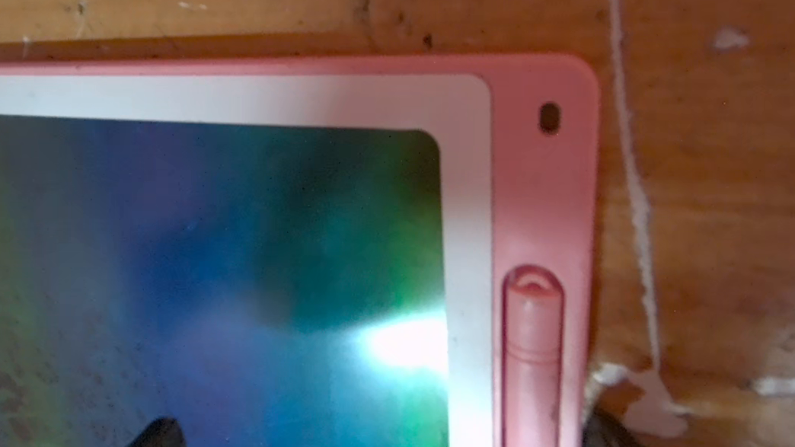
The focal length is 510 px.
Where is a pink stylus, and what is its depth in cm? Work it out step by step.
Position in the image: (533, 379)
Opposite edges: (501, 442), (559, 442)
Span in the image = 559 − 501 = 58 px
True span ≈ 1.1 cm
Depth = focal length × true span / span in the image = 510 × 1.1 / 58 = 9.7 cm
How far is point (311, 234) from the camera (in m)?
0.101
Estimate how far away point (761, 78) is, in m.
0.071
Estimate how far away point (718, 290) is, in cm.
8.1
